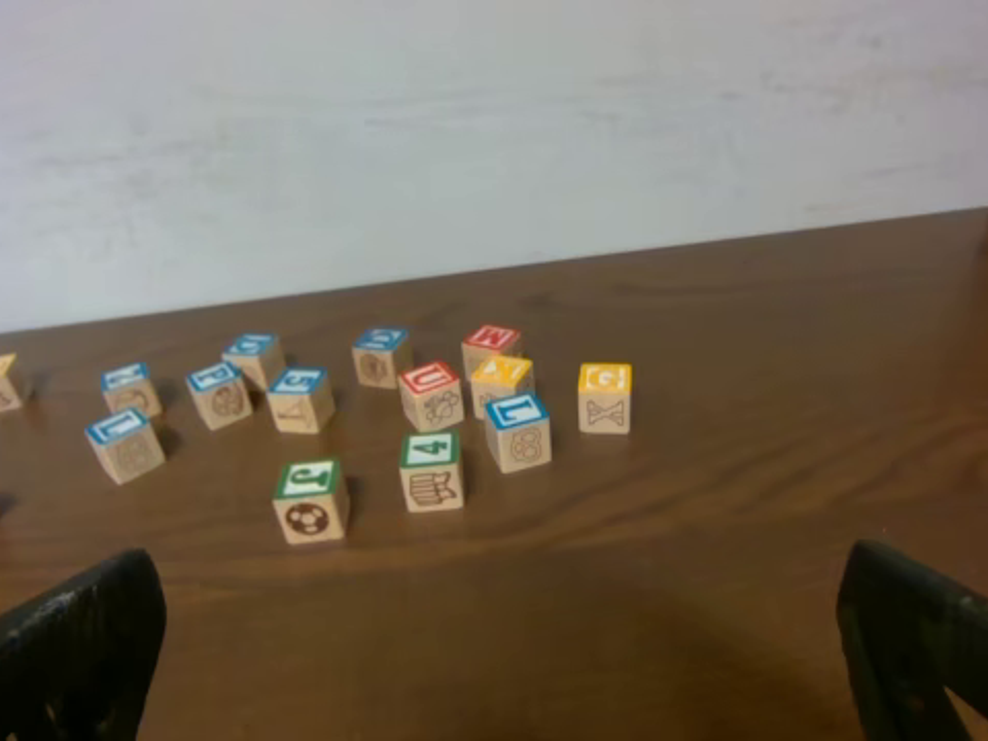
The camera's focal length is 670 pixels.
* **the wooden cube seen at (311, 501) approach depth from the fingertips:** 20.1 cm.
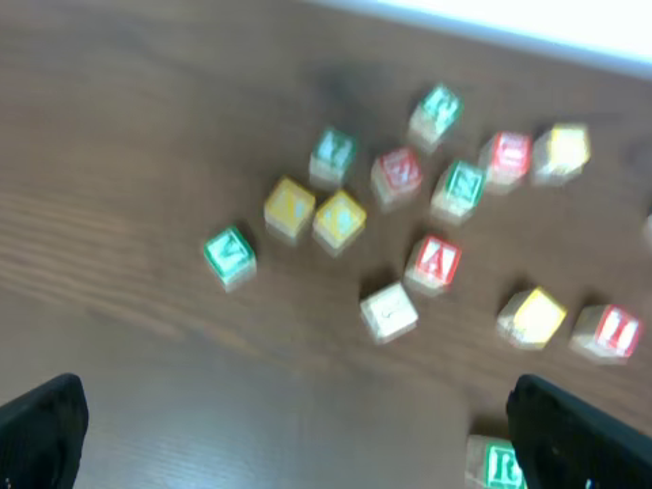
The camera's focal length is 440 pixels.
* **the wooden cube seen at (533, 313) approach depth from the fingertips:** 20.6 cm.
